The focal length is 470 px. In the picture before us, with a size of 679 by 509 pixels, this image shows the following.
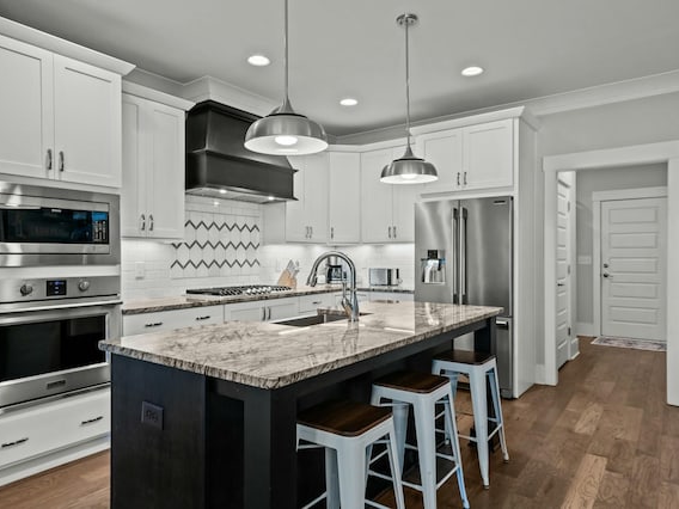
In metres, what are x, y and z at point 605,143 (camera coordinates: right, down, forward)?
(2.41, -1.00, 4.27)

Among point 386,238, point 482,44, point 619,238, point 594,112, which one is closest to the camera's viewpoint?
point 482,44

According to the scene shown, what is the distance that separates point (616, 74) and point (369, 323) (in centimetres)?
321

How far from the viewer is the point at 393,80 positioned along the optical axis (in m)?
4.04

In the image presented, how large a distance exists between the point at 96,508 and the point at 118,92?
8.14ft

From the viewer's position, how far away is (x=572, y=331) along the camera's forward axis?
19.7ft

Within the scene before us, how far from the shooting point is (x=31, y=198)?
2.62m

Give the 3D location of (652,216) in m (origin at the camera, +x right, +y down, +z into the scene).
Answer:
(4.40, -0.53, 6.64)

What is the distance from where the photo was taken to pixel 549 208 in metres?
4.56

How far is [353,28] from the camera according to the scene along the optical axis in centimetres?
309

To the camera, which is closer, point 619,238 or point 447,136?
point 447,136

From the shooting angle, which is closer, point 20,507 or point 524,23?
point 20,507

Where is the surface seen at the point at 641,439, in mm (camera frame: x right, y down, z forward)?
(2045, 1252, 3196)

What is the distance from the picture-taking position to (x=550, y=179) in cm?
456

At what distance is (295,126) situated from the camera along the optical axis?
2.11 metres

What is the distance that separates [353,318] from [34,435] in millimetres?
1914

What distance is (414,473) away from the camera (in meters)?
2.54

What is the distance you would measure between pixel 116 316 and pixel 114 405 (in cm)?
112

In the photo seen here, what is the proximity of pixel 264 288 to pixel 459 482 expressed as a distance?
266 cm

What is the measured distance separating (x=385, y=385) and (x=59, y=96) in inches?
99.1

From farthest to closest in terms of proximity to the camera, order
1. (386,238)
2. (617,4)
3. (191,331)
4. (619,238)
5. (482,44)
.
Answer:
1. (619,238)
2. (386,238)
3. (482,44)
4. (617,4)
5. (191,331)

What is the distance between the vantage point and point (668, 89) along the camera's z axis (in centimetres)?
394

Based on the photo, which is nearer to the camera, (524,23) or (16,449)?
(16,449)
